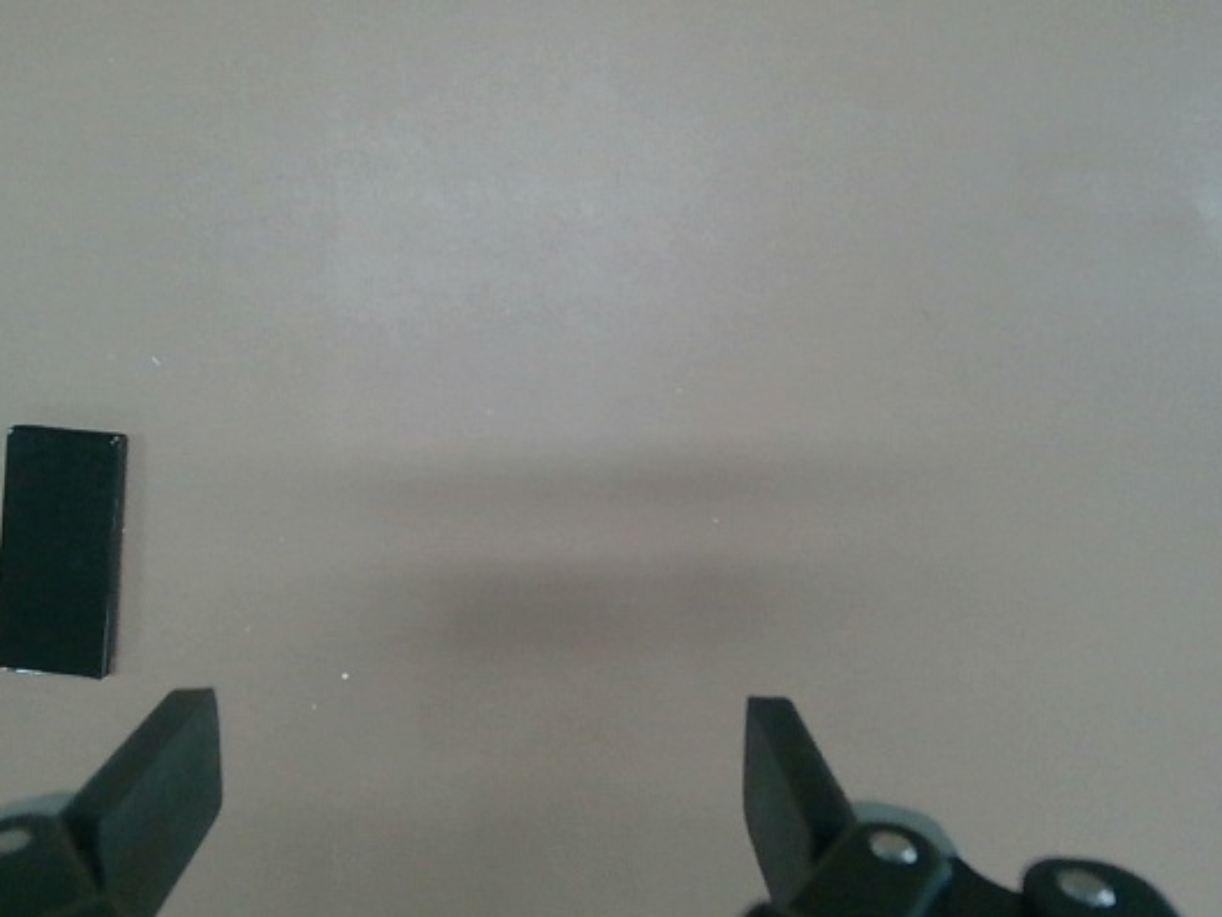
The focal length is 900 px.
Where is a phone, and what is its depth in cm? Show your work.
Pixel: (58, 553)
Opposite edges: (53, 673), (68, 431)
Apparent size = √((68 - 53)² + (673 - 431)²) = 242 px
Real size ≈ 15.7 cm
Distance from the camera = focal length · real size / apparent size = 900 · 15.7 / 242 = 58.4 cm
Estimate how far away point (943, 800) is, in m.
0.59
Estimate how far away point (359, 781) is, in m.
0.58
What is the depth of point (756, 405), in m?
0.56
